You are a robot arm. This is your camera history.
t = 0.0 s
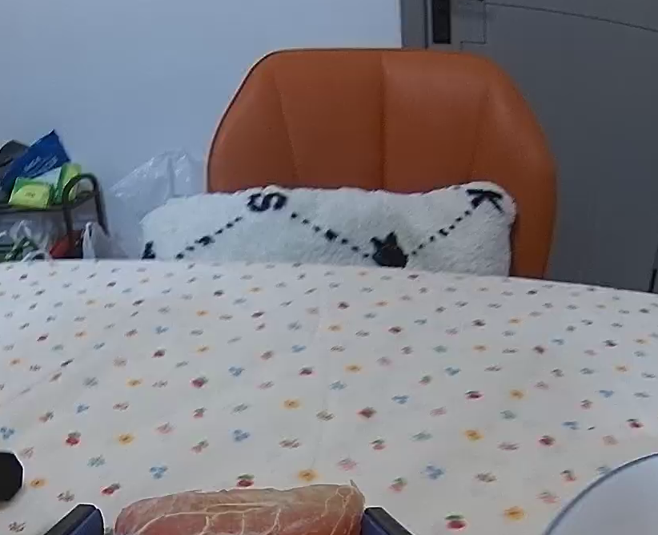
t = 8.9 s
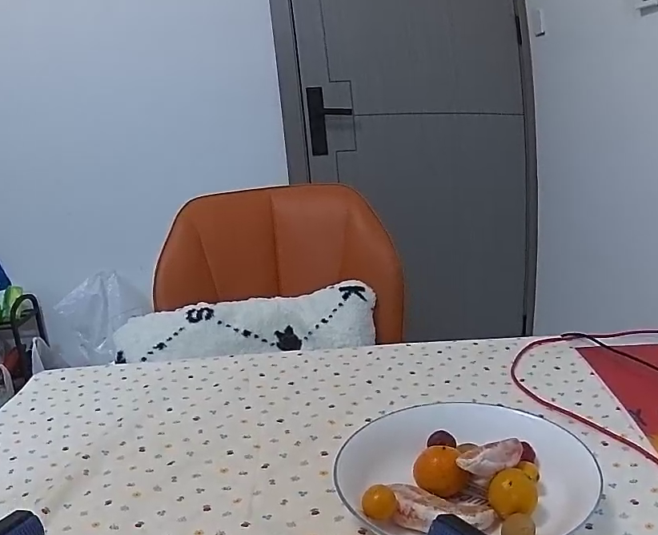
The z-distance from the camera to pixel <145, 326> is 104.4 cm.
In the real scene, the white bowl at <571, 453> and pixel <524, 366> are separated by 25.2 cm, point to point.
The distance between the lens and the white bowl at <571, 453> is 45.0 cm.
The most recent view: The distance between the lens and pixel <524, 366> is 69.7 cm.
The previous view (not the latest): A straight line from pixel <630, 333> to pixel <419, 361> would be 16.0 cm long.
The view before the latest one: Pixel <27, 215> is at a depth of 182.9 cm.
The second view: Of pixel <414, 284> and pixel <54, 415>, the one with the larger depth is pixel <414, 284>.
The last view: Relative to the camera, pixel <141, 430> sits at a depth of 58.3 cm.
